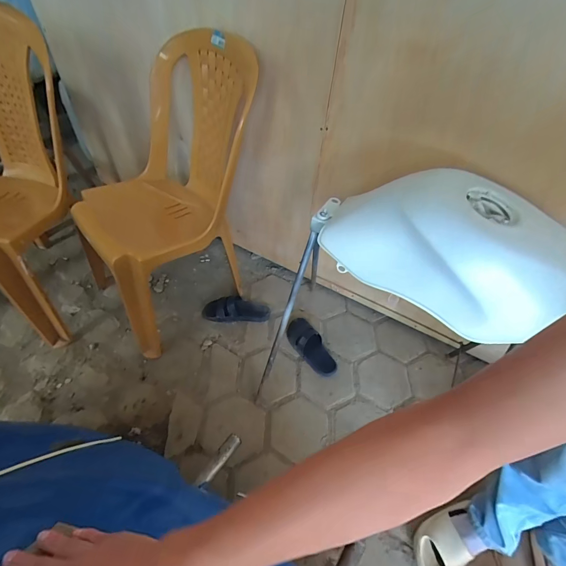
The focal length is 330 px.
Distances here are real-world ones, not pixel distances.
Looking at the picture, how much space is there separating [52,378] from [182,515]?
0.801m

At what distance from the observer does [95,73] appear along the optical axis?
4.131 feet

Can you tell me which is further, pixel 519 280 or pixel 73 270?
pixel 73 270

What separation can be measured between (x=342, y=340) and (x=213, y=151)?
2.666 feet

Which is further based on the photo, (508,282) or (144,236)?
(144,236)

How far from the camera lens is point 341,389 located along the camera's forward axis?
1124 mm

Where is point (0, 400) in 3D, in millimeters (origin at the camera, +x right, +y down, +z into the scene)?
(-860, 357, 1007)

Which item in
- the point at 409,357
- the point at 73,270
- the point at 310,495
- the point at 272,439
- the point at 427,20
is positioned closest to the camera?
the point at 310,495

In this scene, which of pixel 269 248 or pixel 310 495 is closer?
pixel 310 495

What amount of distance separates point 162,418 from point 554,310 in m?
1.027

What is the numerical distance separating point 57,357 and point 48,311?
180 mm

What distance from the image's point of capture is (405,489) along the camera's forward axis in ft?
0.851

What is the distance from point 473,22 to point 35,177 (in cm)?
129.2

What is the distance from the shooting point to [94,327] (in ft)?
4.000

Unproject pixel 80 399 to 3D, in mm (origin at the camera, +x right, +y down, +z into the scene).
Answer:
(-639, 370, 1046)

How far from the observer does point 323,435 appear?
1.036m

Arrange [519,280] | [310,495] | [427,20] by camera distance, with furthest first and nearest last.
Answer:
[519,280]
[427,20]
[310,495]

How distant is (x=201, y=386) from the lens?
43.90 inches

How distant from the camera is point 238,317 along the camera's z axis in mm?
1272

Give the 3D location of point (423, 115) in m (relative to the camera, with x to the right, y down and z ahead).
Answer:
(0.319, -0.381, 0.754)

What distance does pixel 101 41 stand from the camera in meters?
1.128

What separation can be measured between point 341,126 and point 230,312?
0.765 meters

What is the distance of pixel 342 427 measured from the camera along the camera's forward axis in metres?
1.054
